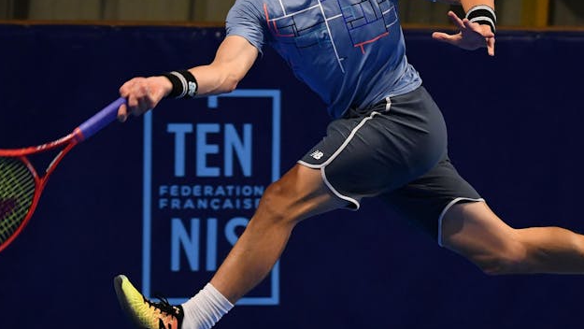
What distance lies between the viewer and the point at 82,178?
46.1 ft

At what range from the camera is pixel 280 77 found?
554 inches

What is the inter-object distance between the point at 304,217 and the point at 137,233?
12.5 feet

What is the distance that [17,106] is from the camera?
1389 cm

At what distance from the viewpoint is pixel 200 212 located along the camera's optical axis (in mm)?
14021

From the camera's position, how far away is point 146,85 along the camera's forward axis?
9.04 m

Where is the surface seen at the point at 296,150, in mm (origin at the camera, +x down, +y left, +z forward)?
(-64, -21, 14055)

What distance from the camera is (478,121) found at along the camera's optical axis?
14210mm

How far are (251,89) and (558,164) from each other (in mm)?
1448

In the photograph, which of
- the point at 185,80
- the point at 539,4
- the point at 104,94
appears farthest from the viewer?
the point at 539,4

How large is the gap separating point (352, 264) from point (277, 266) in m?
0.34

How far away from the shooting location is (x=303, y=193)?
1020 centimetres

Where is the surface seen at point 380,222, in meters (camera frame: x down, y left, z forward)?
(0.26, -0.40, 14.26)

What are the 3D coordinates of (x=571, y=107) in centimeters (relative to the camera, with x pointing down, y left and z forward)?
(-26, -126, 1431)

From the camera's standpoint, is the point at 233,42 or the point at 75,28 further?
the point at 75,28

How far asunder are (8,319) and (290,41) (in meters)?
3.97

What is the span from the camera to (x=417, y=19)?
22257mm

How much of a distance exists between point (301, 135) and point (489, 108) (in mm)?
863

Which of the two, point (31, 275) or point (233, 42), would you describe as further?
point (31, 275)

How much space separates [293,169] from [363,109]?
0.40 metres

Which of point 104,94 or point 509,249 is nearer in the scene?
point 509,249

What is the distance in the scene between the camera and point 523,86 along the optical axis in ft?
46.8

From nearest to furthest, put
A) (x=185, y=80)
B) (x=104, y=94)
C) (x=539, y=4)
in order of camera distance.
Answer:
(x=185, y=80) → (x=104, y=94) → (x=539, y=4)
